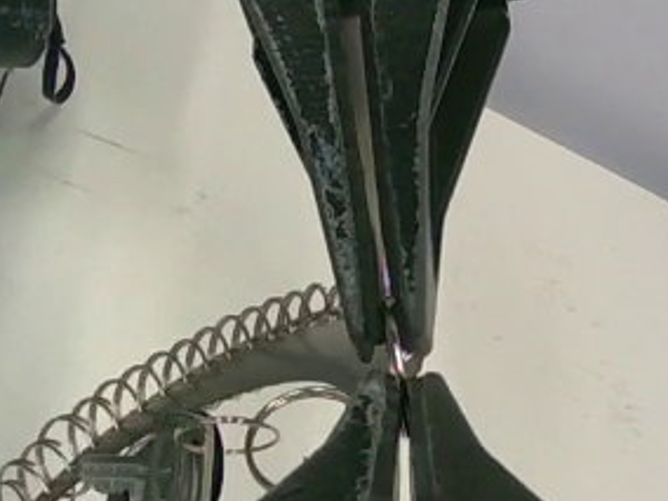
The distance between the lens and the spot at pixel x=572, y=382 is 64.8cm.
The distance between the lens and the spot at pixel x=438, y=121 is 17.5cm.
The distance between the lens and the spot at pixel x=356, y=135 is 14.4cm.
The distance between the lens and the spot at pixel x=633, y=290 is 75.5cm.
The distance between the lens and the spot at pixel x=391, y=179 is 14.3cm.
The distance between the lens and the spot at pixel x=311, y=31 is 13.9cm.
